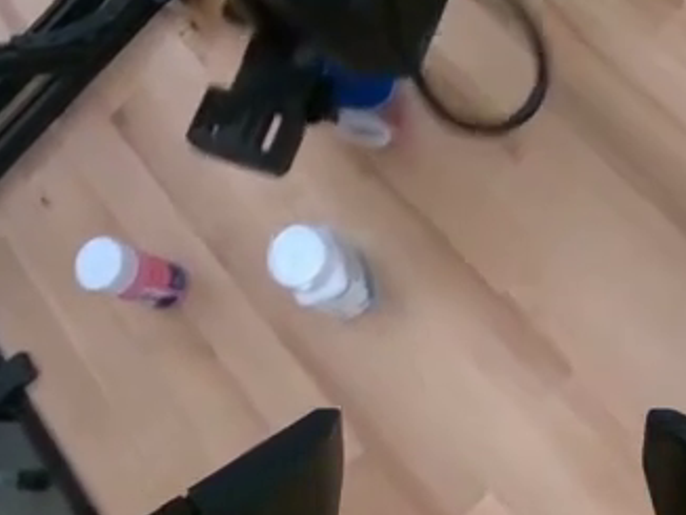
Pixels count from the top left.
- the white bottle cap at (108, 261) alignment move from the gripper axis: Left by 23.5 cm, down by 7.2 cm
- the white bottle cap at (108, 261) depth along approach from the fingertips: 35.1 cm
